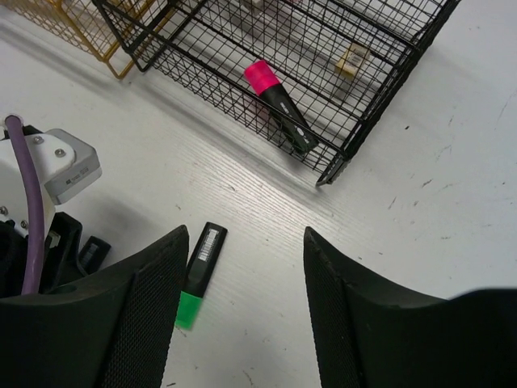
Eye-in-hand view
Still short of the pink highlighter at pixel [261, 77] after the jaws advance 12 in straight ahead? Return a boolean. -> False
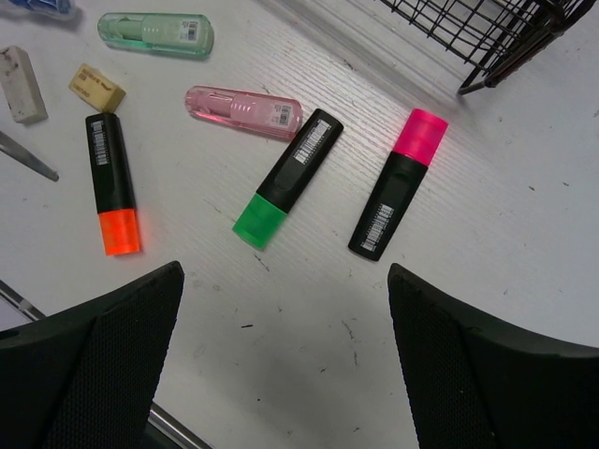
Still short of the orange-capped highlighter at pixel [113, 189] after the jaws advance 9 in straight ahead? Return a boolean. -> False
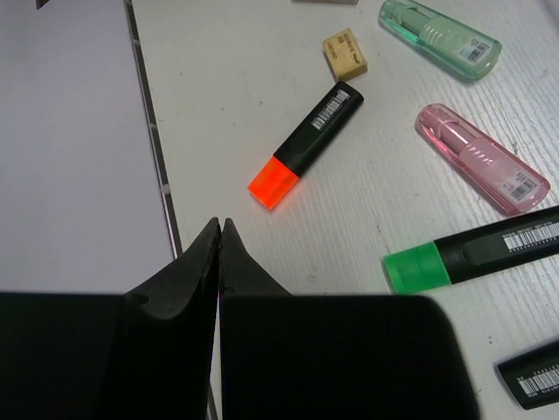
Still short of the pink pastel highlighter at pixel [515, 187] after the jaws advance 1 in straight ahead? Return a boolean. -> True
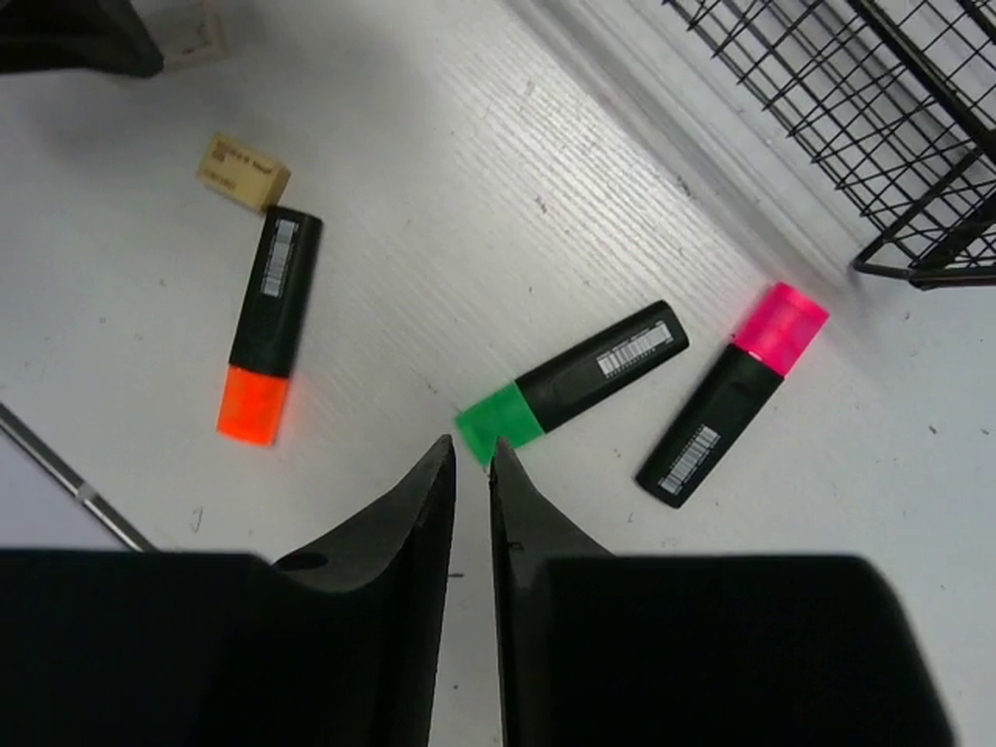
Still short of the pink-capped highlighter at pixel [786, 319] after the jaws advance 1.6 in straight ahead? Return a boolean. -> True
